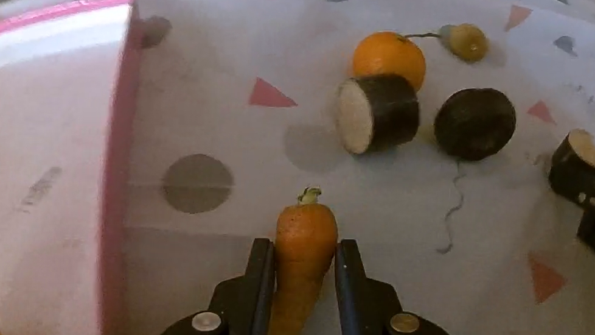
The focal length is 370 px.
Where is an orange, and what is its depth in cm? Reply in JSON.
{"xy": [384, 52], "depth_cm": 18.7}
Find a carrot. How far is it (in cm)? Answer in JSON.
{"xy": [306, 233], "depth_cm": 11.0}
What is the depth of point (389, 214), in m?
0.155
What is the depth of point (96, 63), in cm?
18.8
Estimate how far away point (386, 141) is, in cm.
16.2
